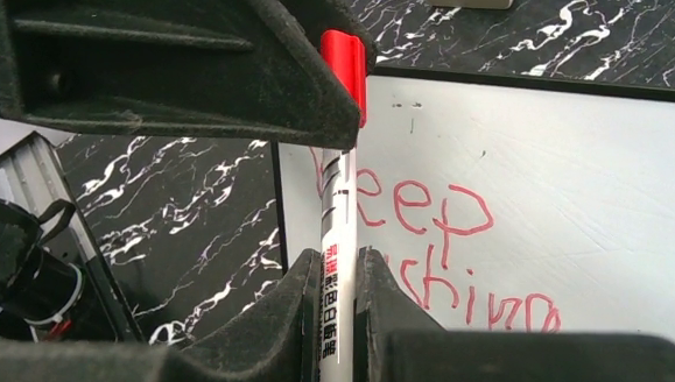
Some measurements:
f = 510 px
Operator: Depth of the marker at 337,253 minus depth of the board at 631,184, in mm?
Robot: -79 millimeters
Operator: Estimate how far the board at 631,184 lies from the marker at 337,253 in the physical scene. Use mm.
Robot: 152 millimeters
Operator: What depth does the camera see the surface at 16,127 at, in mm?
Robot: 706 millimeters
